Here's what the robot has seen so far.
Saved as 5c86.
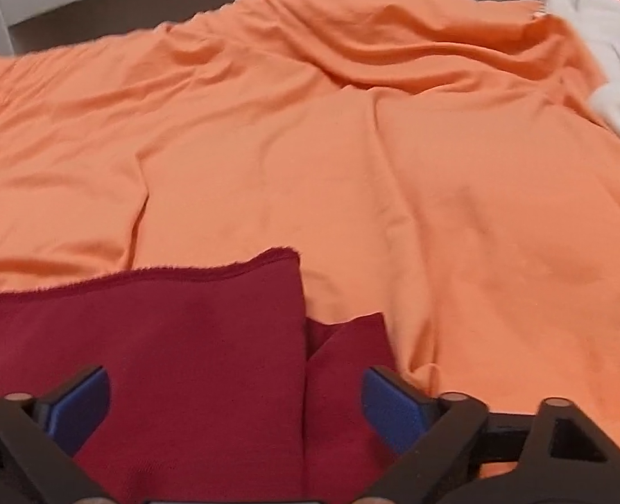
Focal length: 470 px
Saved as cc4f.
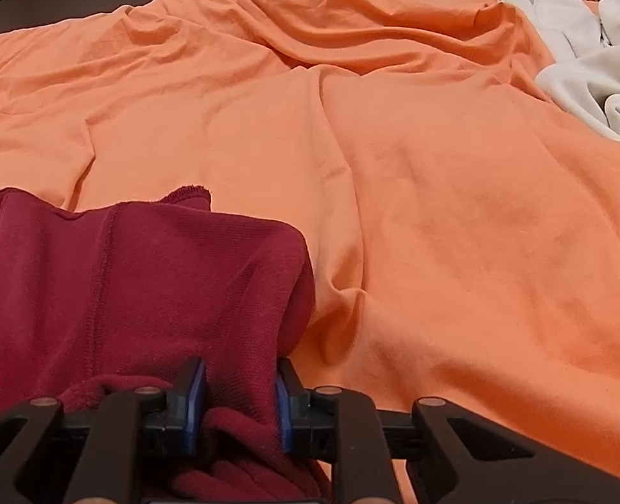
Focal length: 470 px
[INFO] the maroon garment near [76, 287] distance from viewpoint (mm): 185
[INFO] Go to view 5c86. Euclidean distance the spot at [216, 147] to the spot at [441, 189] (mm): 270
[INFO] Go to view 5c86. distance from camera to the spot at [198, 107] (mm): 622
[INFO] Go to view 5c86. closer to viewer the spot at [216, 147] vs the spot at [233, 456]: spot at [233, 456]
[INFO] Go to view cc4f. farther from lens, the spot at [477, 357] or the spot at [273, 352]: spot at [477, 357]
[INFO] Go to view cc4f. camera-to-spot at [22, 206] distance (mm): 250
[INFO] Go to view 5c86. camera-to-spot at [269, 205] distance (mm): 397
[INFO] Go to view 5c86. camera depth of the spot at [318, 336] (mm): 250
